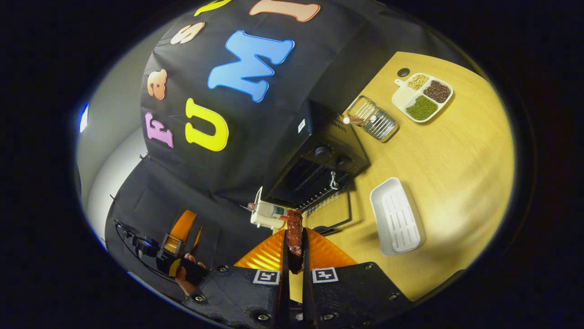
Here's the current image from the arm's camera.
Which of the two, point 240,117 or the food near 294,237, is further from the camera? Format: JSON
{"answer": "point 240,117"}
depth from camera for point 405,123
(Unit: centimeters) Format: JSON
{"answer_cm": 25.9}
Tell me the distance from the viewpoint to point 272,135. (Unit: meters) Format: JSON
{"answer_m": 0.656}
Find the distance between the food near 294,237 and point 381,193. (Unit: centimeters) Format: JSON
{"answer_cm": 24.4}
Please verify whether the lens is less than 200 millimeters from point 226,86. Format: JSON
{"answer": false}
